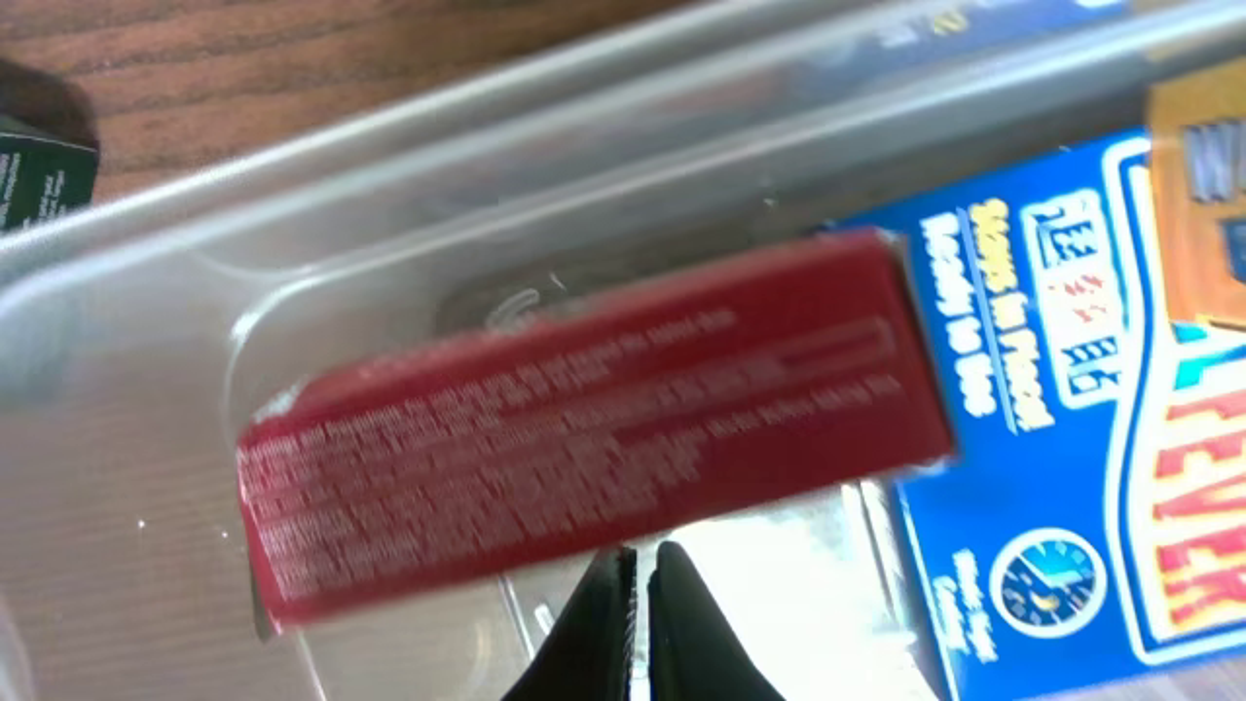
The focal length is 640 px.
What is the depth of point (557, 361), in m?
0.072
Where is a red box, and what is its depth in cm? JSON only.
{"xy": [487, 454], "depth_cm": 7.4}
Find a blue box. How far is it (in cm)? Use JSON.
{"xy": [1075, 528], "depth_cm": 11.7}
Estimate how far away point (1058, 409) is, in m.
0.114
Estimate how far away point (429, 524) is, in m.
0.075
